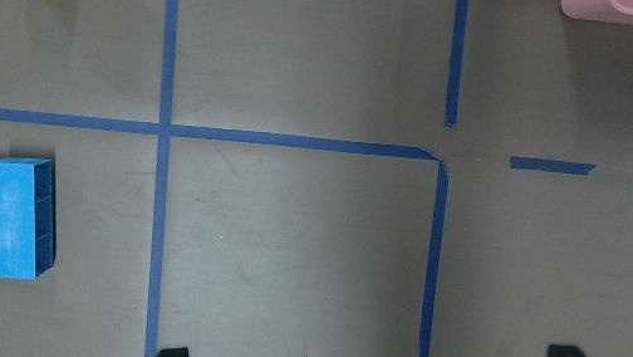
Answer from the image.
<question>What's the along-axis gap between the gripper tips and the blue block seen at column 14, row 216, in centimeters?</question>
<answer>30.1</answer>
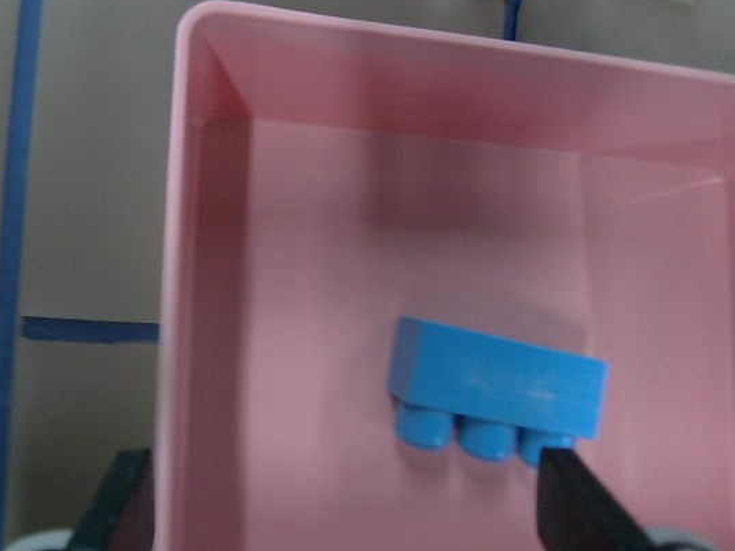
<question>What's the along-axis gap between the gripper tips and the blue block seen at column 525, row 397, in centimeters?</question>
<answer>13.1</answer>
